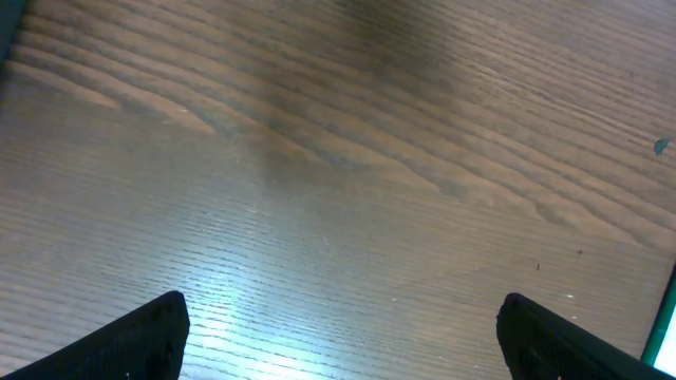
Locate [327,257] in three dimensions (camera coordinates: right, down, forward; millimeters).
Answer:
(-9, 47, 241)

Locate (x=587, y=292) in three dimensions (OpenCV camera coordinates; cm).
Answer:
(19.9, 8.2, 27.3)

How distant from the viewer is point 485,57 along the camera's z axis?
0.253m

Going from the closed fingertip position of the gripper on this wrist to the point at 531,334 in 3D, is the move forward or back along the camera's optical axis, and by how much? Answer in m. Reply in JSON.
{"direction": "back", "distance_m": 0.017}

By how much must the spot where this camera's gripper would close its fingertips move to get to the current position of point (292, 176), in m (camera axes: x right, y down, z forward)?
(-0.032, -0.043, 0.140)

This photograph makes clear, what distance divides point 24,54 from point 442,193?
0.932 feet

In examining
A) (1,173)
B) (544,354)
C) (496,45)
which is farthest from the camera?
(496,45)

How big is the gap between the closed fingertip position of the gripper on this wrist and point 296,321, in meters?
0.158

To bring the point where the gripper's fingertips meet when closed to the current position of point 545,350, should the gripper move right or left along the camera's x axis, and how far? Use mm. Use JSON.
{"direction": "right", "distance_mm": 45}

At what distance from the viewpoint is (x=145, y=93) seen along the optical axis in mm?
219

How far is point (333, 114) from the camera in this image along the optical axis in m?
0.238

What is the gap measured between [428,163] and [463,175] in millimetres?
29

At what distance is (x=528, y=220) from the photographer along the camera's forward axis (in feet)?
0.863

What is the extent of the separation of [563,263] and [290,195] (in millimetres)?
220

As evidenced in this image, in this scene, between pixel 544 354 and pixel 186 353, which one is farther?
pixel 186 353

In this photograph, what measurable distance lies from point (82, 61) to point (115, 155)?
0.201 feet

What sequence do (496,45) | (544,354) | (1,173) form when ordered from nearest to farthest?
(544,354) → (1,173) → (496,45)

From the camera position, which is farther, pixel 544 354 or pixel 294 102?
pixel 294 102

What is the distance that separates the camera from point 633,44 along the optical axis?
0.890 feet

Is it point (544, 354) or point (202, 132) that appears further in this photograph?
point (202, 132)

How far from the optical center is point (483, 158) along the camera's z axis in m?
0.255

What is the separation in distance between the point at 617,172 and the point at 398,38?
207mm

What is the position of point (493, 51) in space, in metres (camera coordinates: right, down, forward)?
(0.114, -0.104, 0.254)

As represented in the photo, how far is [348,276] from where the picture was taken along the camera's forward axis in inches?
9.58

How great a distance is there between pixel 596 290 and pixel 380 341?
182 millimetres

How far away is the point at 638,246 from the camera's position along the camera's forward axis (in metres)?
0.279

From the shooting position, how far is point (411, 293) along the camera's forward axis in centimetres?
25.1
